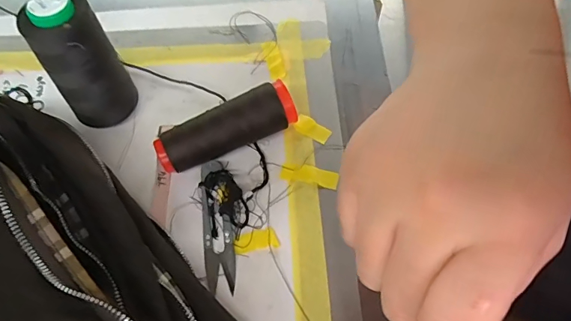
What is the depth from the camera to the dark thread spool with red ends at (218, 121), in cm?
34.5
